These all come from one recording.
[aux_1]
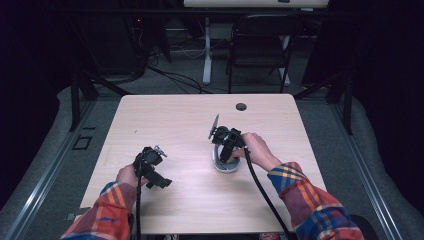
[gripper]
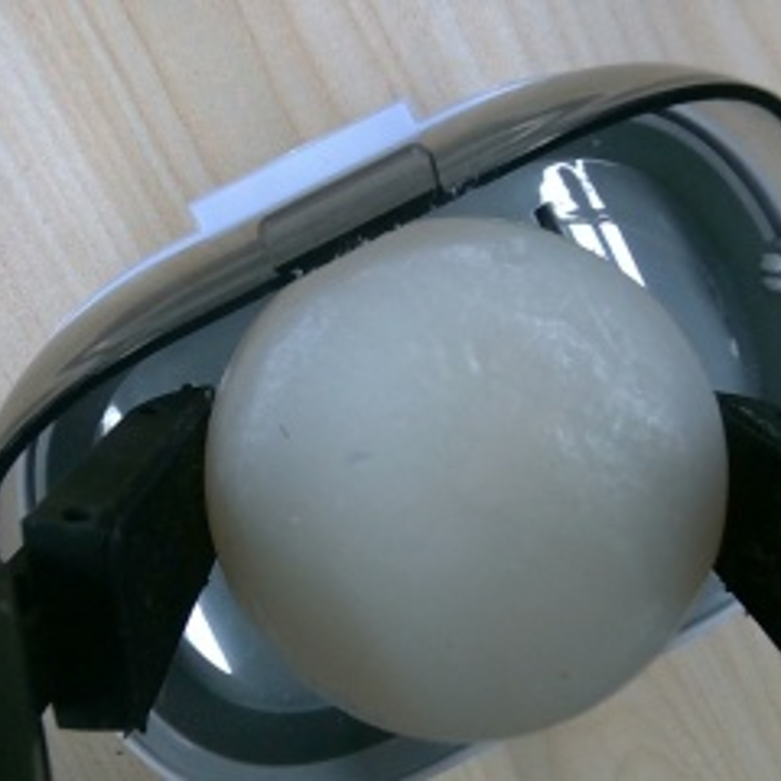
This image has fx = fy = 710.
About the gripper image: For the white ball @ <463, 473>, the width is 6 cm.
